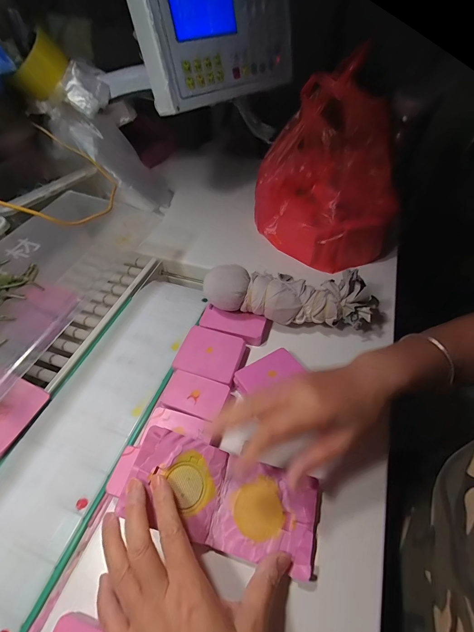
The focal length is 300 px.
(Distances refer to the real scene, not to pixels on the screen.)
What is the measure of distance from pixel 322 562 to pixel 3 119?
2.459ft

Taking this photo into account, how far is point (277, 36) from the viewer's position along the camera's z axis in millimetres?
462

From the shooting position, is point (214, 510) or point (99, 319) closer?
point (214, 510)

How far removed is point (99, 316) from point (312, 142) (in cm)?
41.4

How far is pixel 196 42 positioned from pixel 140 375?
0.441 meters

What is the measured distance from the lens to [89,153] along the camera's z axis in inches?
20.45

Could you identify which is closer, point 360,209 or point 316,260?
point 360,209

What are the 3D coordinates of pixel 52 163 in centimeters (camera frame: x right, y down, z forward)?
(-35.5, -29.3, 57.5)

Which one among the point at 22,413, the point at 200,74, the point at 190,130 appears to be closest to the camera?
the point at 22,413

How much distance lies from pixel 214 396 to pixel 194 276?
250 millimetres

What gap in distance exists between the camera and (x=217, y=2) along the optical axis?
0.400 metres

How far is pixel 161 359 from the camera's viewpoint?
386mm

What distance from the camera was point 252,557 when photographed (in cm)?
25.8

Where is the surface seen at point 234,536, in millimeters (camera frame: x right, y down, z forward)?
(-2, 198, 268)

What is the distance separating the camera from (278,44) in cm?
47.3

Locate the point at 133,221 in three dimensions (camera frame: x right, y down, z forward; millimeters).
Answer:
(-197, -179, 567)

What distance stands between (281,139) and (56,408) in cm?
50.4

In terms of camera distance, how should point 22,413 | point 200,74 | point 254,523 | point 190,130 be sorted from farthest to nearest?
point 190,130
point 200,74
point 22,413
point 254,523

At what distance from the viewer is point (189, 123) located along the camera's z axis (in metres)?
0.845

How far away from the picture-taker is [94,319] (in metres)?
0.448

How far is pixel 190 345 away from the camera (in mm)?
390

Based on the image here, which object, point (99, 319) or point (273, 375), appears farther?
point (99, 319)

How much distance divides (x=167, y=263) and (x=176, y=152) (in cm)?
45.7
